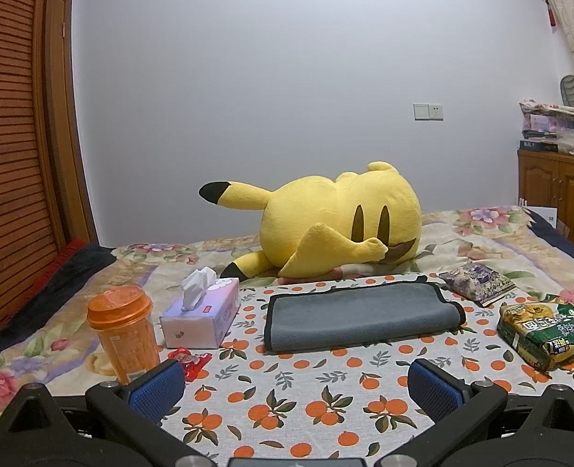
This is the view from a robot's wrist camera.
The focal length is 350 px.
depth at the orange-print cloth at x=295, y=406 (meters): 0.357
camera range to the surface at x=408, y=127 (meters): 1.766
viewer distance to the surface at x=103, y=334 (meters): 0.344
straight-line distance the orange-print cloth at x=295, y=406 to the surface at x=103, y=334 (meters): 0.235
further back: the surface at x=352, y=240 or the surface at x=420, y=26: surface at x=420, y=26
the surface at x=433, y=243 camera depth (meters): 0.917
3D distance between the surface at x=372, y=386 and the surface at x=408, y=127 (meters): 1.683
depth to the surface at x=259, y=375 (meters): 0.424
